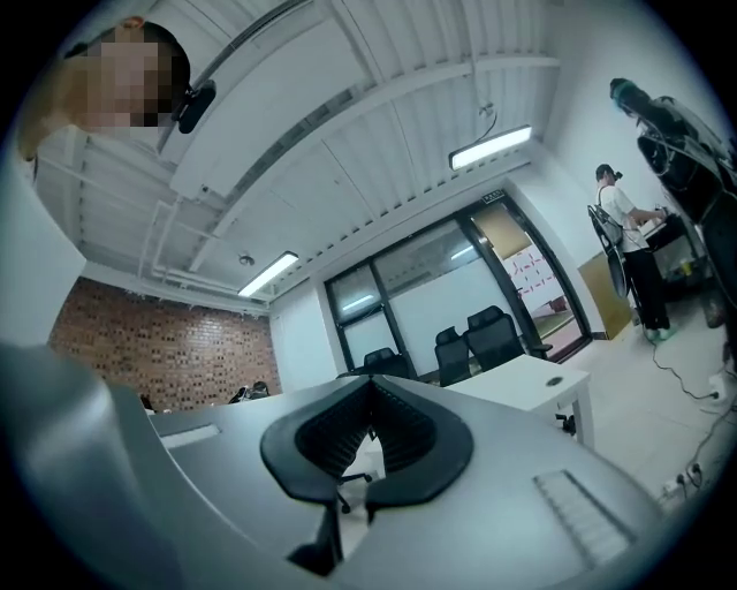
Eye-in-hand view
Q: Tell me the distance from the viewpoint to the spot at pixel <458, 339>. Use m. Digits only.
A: 1.77
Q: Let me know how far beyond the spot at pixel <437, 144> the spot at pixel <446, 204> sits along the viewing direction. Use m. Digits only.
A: 0.69
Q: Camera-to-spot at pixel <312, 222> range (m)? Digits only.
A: 2.15
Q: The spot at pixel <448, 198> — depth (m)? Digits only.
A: 2.17
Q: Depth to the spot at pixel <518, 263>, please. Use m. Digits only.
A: 1.94
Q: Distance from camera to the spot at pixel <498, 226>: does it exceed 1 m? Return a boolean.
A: True
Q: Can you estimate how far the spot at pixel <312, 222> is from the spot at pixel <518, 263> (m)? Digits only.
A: 2.84
